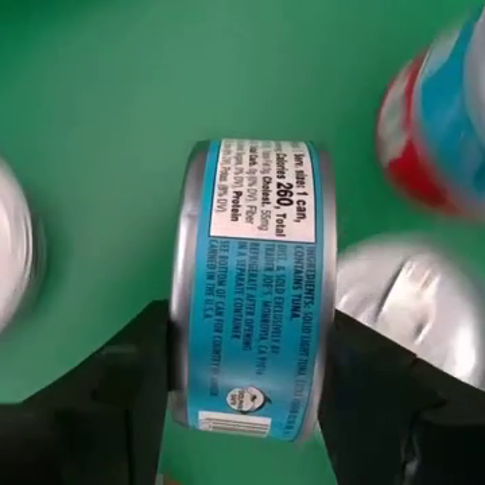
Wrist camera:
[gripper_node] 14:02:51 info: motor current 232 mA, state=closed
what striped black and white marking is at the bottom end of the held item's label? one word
barcode

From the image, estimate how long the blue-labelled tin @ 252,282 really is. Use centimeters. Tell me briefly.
Probably 7.0 cm.

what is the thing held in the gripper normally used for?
storing preserved food

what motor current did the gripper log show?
232 mA

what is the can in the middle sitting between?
the two black gripper fingers

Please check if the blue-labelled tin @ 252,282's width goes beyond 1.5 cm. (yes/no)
yes

